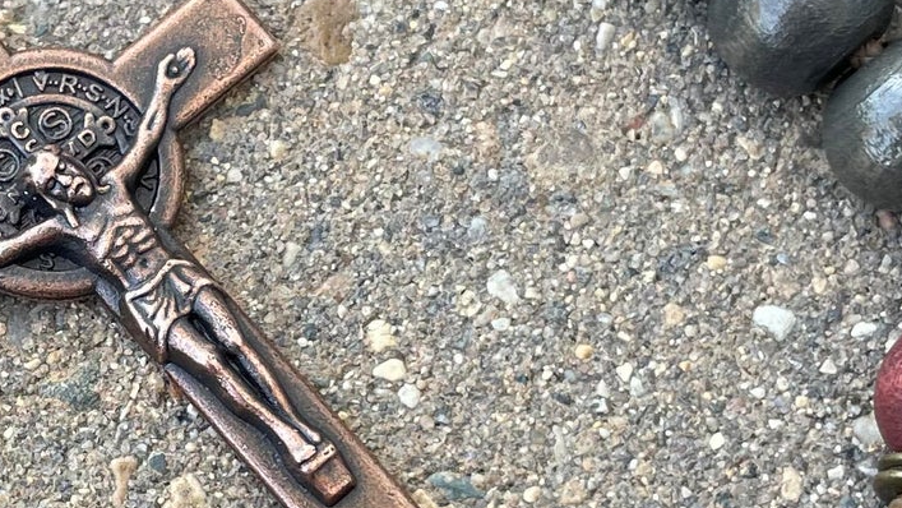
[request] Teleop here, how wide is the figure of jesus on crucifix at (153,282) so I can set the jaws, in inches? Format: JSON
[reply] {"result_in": 0.6}
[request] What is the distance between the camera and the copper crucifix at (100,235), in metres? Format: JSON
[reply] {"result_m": 0.183}
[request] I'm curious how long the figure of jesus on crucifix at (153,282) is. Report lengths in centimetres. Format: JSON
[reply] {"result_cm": 2.6}
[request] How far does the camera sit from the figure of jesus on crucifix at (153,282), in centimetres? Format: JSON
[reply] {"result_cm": 18.2}
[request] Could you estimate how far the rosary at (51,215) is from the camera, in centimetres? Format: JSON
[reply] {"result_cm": 18.4}
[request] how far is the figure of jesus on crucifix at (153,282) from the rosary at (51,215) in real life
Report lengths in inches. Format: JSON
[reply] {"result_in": 0.3}
